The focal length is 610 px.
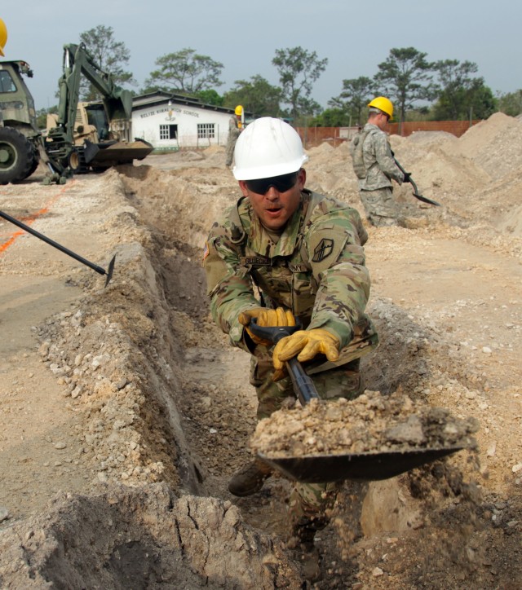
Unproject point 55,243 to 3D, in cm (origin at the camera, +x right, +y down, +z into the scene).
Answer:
(-203, -51, 600)

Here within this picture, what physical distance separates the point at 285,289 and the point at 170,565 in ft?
5.18

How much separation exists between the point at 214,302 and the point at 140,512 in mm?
1178

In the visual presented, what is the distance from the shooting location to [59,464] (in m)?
3.04

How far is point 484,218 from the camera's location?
1275 cm

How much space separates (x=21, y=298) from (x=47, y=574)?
4251mm

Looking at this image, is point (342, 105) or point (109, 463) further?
point (342, 105)

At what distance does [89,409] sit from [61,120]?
14446mm

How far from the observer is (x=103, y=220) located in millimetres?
9680

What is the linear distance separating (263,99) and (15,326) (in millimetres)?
49665

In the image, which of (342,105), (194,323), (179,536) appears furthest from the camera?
(342,105)

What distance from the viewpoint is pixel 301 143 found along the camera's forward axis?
3289 mm

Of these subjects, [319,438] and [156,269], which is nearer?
[319,438]

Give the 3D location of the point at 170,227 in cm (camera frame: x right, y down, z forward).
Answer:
(-181, -134, 1211)

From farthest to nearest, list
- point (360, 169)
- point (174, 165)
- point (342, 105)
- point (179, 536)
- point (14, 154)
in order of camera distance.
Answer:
point (342, 105) > point (174, 165) > point (14, 154) > point (360, 169) > point (179, 536)

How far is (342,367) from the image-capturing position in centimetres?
327

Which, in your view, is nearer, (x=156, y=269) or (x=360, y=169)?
(x=156, y=269)

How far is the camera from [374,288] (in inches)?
276

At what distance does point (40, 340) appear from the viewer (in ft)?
15.3

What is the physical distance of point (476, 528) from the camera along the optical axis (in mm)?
2969

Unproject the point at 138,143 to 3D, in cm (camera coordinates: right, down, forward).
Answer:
(-352, -433, 1747)

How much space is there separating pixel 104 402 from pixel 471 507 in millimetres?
2113

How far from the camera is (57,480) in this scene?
290cm
